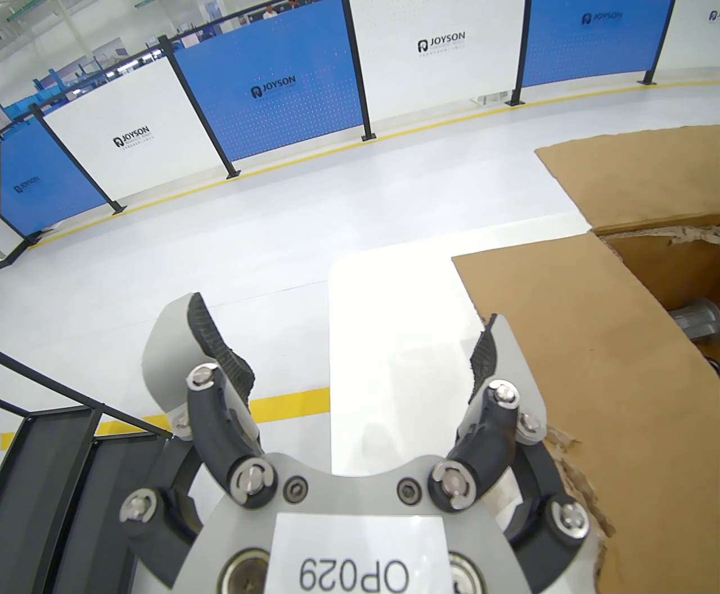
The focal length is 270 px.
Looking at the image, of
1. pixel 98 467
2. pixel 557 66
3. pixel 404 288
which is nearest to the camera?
pixel 404 288

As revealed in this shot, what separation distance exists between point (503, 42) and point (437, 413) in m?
3.15

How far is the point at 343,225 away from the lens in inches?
70.11

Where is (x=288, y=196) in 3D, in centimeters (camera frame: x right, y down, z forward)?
(-51.5, -89.4, 220.8)

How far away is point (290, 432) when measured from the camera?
103.8 centimetres

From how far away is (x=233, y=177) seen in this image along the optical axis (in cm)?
270.6

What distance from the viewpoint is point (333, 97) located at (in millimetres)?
2315

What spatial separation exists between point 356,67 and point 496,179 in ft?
4.99

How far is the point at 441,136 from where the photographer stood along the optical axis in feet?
7.65

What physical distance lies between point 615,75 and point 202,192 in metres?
4.32

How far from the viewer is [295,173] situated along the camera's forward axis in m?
2.46

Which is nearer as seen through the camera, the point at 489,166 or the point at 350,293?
the point at 350,293

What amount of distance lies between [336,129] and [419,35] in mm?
979

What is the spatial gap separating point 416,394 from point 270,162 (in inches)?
119.52

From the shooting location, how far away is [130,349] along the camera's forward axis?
146.8cm

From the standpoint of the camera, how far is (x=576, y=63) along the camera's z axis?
2.18 meters

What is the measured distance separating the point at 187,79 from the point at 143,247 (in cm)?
144.9

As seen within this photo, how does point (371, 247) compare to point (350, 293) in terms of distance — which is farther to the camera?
point (371, 247)

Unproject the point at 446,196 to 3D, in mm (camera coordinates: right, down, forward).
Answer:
(631, -710, 1757)

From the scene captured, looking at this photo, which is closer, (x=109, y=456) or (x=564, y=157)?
(x=564, y=157)

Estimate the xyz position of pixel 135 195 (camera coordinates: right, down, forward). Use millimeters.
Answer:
(-2361, -1193, 2823)

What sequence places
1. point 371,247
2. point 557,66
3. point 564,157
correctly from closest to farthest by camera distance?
1. point 564,157
2. point 371,247
3. point 557,66

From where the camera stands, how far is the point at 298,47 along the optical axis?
2.03 metres
